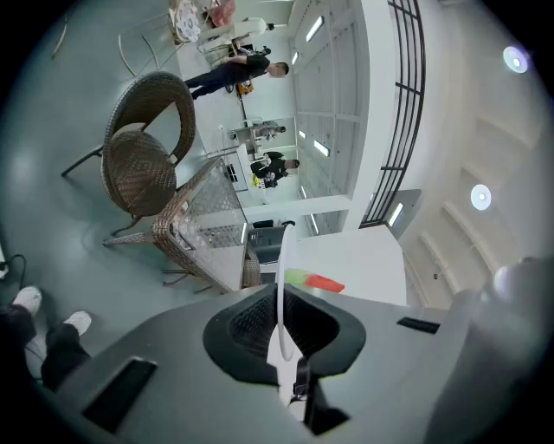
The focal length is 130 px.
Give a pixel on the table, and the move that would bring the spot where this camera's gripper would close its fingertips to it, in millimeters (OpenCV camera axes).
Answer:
(211, 221), offset (-327, -48, 476)

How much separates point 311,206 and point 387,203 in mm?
2063

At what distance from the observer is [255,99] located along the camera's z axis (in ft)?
13.340

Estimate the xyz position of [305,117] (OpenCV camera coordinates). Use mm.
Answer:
(1036, -3835, 4071)

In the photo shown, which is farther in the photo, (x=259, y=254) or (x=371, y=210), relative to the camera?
(x=371, y=210)

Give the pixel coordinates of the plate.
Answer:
[280, 277]

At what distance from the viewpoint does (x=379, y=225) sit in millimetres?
3000

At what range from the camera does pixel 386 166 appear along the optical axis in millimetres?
1946

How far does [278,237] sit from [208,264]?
1.607 m

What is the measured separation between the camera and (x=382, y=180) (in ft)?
7.197

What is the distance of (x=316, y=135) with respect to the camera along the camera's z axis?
374.7 centimetres

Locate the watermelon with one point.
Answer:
(317, 281)

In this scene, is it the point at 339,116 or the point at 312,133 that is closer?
the point at 339,116

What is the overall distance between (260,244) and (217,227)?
142.0 centimetres

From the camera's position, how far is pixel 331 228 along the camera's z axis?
4.264m

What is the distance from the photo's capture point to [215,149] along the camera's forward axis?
8.016 feet

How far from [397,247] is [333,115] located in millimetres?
3306

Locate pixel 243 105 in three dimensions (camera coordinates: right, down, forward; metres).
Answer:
(-1.400, -4.680, 4.199)

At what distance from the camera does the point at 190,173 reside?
47.35 inches

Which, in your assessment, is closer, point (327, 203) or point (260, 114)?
point (327, 203)
